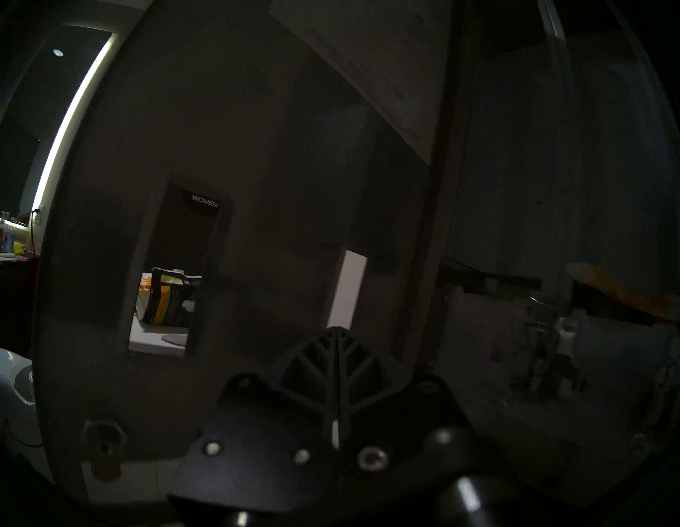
Is the spot at pixel (558, 60) set back farther from the camera than the spot at pixel (513, 443)?
A) No
B) Yes
B
Work out how far the spot at pixel (502, 187) is from the camera's viewpoint.
A) 84.8 centimetres
B) 48.0 centimetres
C) 27.1 centimetres
C
whether the spot at pixel (572, 416) is farther from the viewer than the spot at pixel (489, 237)
A) Yes
B) No
B
depth from camera for the spot at pixel (475, 282)
A) 15.2 centimetres
B) 25.8 centimetres
C) 9.0 centimetres
B
How much is the distance from the spot at pixel (513, 443) to the spot at pixel (502, 187)?
A) 44.3 centimetres
B) 25.5 centimetres
B
So how far away from us is the spot at pixel (506, 58) in this picture?
A) 15.6 centimetres
B) 28.7 centimetres
B
Could you tell me how far apart the spot at pixel (558, 60) and the spot at pixel (506, 58) really are?
A) 8.0 centimetres
B) 11.6 centimetres
C) 16.9 centimetres
A
